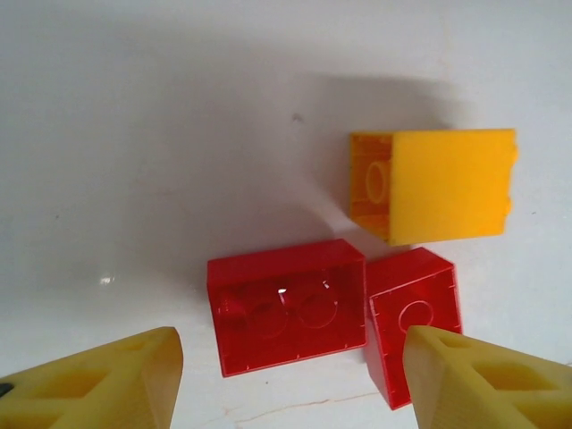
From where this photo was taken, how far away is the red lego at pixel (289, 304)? It's roughly 107 millimetres from the lens.
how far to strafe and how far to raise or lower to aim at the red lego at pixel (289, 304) 1 millimetre to the left and 1 millimetre up should do it.
